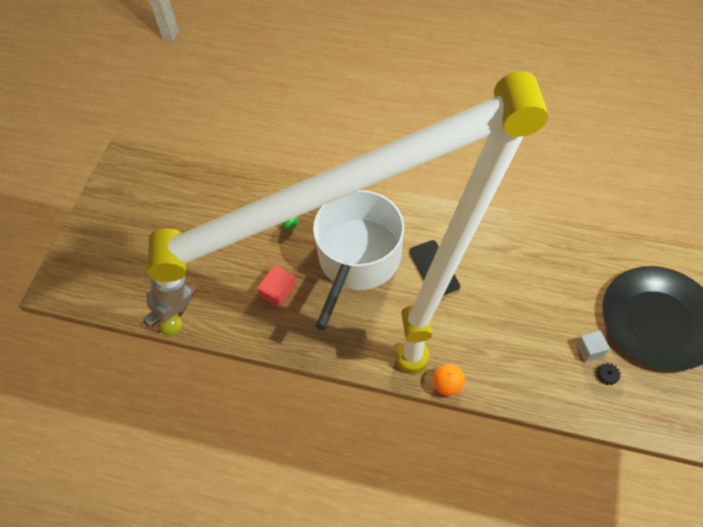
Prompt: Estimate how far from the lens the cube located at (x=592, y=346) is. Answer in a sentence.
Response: The camera sees the cube located at (x=592, y=346) at a depth of 1.43 m.

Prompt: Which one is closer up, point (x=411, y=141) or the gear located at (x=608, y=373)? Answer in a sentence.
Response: Of the two, point (x=411, y=141) and the gear located at (x=608, y=373), the one nearest the camera is point (x=411, y=141).

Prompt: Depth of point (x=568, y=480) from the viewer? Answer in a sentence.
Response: The distance from the camera to point (x=568, y=480) comes out to 2.19 m.

